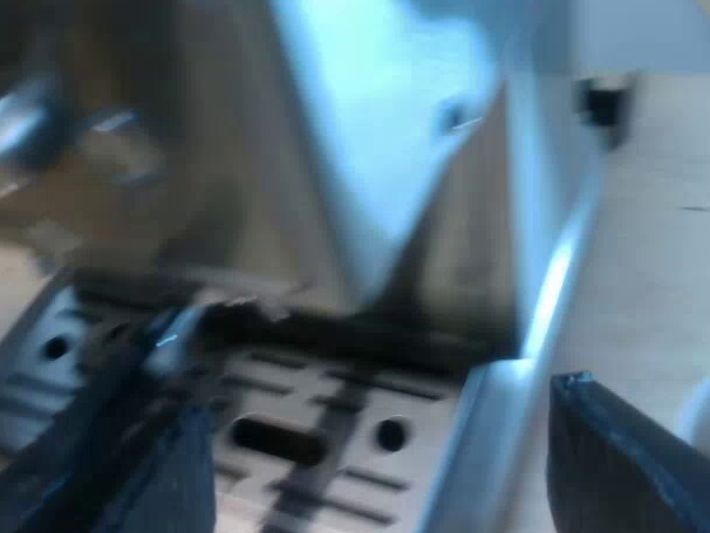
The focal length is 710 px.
Compute the depth of the spot at x=341, y=154 in camera coordinates. Report lengths in inches.
6.1
At what distance from the camera does the spot at x=336, y=393 appear in inches?
14.9
am i right that the spot at x=82, y=195 is further from camera than the spot at x=499, y=200
No.
Which sits closer to the camera, the spot at x=263, y=114 or the spot at x=430, y=391, in this frame?
spot at x=263, y=114
Let me check the distance from the spot at x=430, y=391 to the spot at x=263, y=114. Report lengths in inches.
9.9
